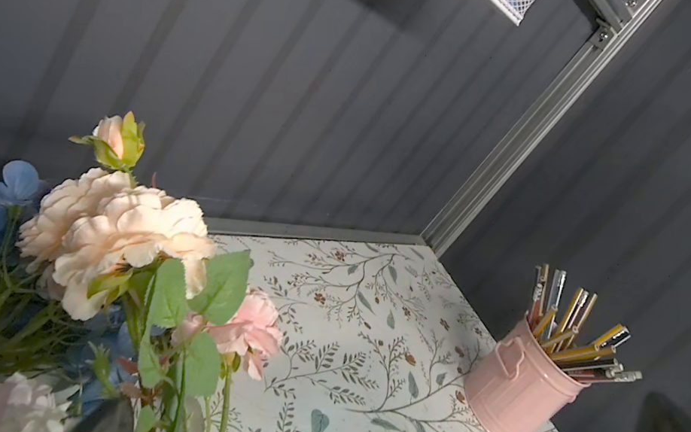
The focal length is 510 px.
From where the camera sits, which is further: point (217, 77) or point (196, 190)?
point (196, 190)

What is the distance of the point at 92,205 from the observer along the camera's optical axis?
0.299m

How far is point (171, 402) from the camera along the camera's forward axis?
25.5 cm

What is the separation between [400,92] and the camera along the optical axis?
1.995 ft

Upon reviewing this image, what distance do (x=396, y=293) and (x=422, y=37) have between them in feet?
1.043

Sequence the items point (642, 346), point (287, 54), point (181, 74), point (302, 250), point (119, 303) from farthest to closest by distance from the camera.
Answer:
1. point (642, 346)
2. point (302, 250)
3. point (287, 54)
4. point (181, 74)
5. point (119, 303)

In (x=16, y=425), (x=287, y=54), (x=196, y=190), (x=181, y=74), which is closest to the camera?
(x=16, y=425)

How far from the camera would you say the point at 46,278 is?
1.024ft

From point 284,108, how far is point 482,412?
396 millimetres

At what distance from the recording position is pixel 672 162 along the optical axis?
673 mm

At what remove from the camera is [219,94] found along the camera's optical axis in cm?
48.4

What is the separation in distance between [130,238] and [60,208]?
5.8cm

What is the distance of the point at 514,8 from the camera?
15.52 inches

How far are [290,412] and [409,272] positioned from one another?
0.335m

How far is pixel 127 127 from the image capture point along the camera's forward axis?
0.332 metres

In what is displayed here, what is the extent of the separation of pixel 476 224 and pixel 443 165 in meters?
0.147

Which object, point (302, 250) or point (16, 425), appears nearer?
point (16, 425)

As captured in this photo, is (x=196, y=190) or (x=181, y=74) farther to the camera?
(x=196, y=190)

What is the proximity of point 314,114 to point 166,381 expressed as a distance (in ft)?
1.168

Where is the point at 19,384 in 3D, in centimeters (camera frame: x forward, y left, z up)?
(22.3, 12.9, -6.0)

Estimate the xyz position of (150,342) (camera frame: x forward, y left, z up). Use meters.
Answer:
(0.279, 0.099, -0.057)

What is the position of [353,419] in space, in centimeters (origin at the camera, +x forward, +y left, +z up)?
(50.2, -1.0, -17.1)

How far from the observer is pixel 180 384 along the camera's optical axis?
0.857 feet
